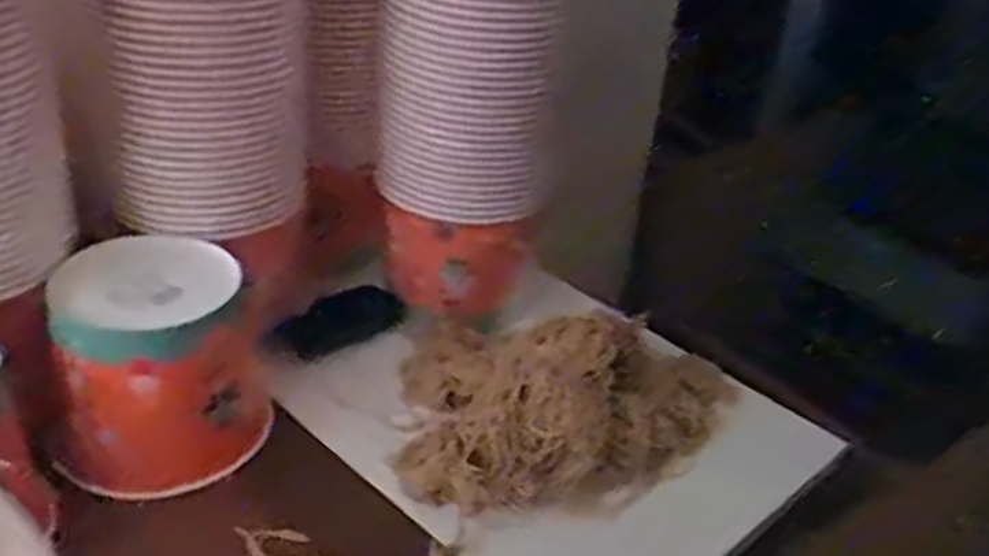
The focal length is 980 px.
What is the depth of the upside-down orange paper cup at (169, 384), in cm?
72.0
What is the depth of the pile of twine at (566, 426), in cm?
78.7
